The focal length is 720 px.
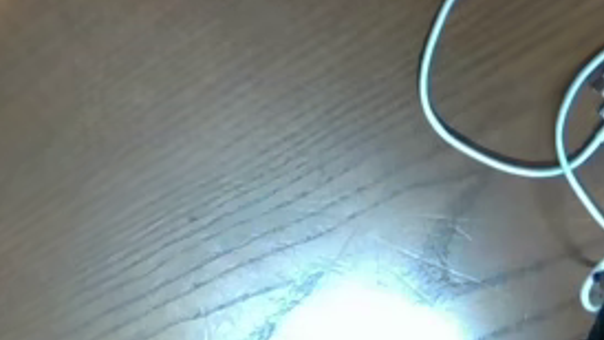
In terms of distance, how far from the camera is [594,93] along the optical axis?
0.32 metres

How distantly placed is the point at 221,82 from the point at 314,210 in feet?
0.23

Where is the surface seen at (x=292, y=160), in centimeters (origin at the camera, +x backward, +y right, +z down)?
(-32.3, -0.5, -0.5)

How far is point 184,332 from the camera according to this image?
341mm

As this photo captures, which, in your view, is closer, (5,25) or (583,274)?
(5,25)

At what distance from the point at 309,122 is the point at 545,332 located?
0.14m

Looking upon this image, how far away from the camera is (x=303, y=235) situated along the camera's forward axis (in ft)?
1.09

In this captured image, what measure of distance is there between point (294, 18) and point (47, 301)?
177 millimetres

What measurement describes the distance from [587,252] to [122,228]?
20.9 centimetres

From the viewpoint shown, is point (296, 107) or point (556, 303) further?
point (556, 303)

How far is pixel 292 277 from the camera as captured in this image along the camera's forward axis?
1.102ft

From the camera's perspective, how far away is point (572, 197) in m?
0.33

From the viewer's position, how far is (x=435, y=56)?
1.032 feet

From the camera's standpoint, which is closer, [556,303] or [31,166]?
[31,166]

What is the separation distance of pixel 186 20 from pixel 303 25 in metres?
0.05

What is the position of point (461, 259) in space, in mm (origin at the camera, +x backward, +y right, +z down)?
(-336, 70, 39)

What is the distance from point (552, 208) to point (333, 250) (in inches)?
3.82

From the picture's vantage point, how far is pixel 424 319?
342mm

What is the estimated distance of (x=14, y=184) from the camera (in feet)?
1.05

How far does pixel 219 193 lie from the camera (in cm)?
32.6

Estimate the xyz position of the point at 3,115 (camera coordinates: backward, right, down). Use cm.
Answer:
(-31.4, -13.7, -2.5)
